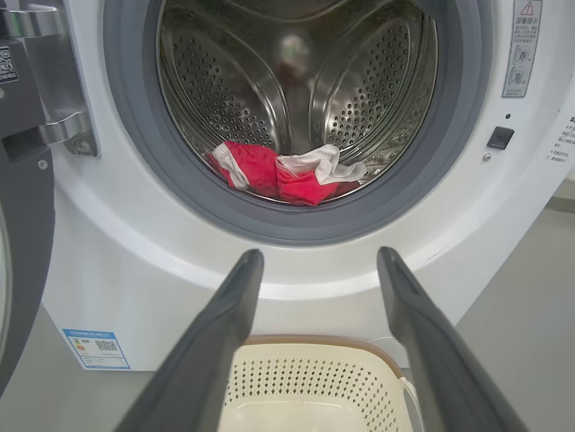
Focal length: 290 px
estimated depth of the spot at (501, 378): 56 cm
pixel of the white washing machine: (133, 282)
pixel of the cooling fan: Not found
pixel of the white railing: White railing not found
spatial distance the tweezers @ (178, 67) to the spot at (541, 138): Tweezers not found
